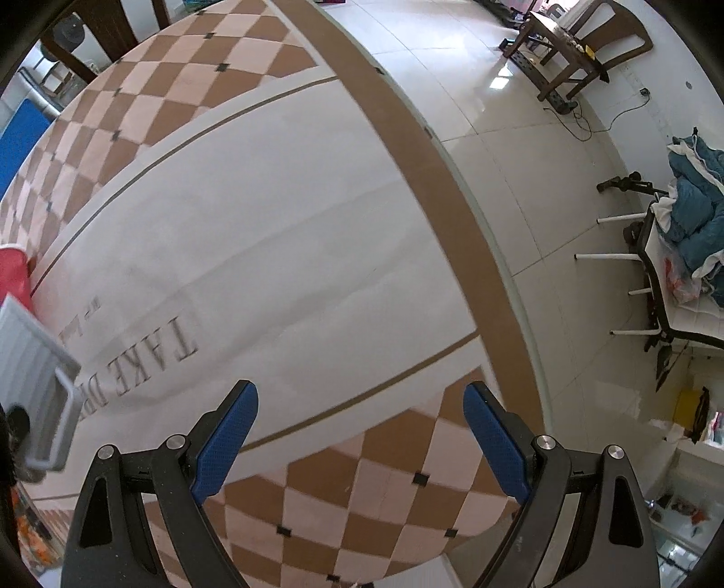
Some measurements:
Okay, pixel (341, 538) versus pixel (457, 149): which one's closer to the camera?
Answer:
Pixel (341, 538).
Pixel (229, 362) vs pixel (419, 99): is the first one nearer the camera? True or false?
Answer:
True.
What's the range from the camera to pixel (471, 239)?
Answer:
Approximately 7.1 inches.
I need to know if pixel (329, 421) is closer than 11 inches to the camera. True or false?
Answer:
True.
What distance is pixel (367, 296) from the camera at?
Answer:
Approximately 6.8 inches.
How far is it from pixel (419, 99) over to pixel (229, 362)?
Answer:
Approximately 48.4 inches.
